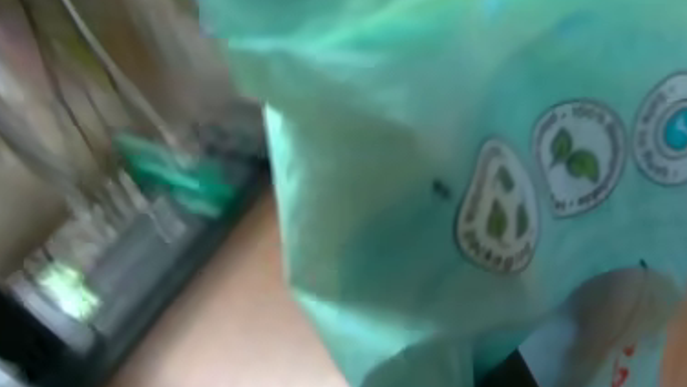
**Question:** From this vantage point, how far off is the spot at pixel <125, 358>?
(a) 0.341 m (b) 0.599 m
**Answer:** a

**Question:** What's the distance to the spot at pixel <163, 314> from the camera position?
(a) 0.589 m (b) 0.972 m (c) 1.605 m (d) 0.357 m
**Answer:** d

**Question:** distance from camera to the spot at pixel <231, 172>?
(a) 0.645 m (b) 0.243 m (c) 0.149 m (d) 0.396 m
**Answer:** d

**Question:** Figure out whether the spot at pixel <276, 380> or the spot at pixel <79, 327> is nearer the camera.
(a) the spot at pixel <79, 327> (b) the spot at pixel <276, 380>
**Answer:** b

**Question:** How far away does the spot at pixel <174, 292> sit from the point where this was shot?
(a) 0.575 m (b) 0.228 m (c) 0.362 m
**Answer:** c

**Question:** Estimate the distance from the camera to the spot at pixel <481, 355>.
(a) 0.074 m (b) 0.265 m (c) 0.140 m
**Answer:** a

